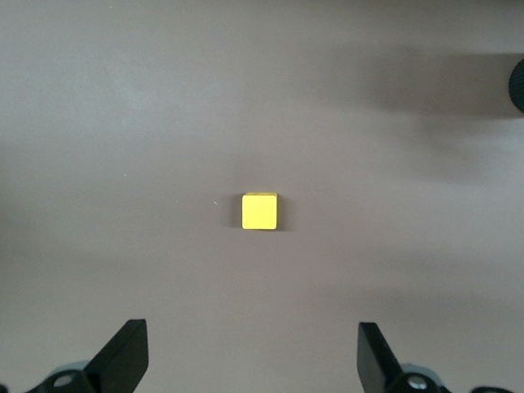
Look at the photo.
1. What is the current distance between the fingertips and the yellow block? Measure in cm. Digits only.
36.1
